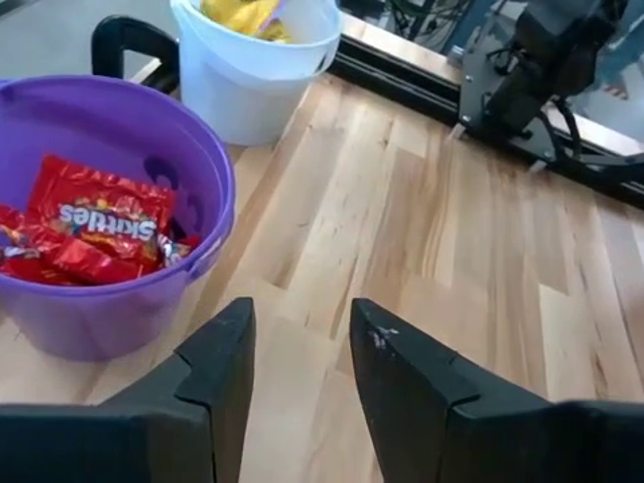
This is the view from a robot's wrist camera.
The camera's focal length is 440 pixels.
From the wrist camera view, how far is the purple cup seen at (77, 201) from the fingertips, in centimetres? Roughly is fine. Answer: 20
